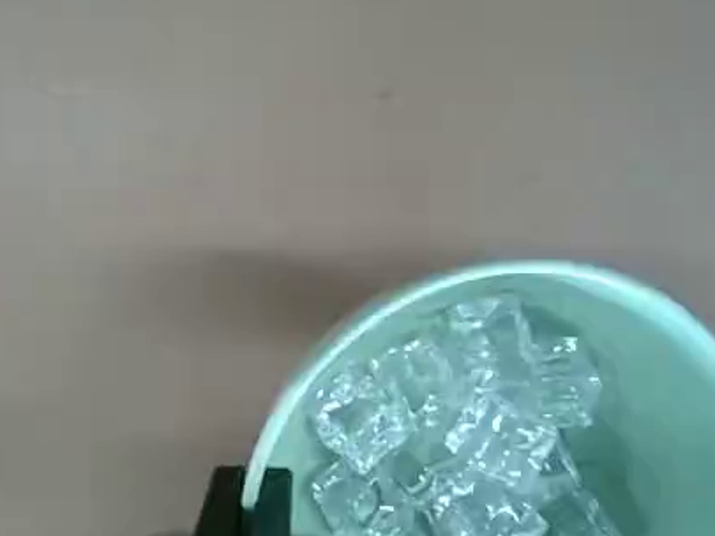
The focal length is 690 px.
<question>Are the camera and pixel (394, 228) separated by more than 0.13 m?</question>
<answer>Yes.</answer>
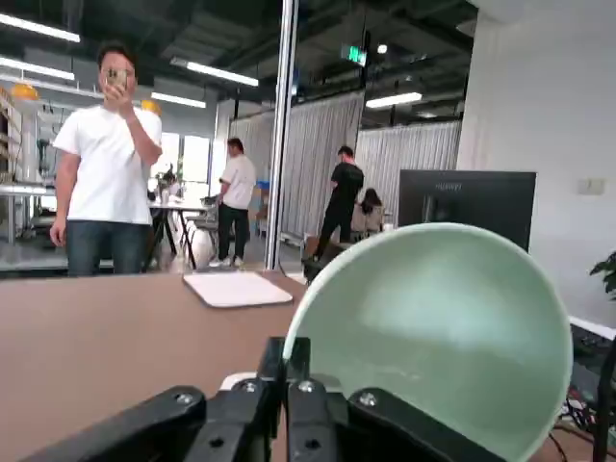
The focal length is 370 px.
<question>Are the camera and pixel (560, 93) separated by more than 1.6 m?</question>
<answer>Yes.</answer>
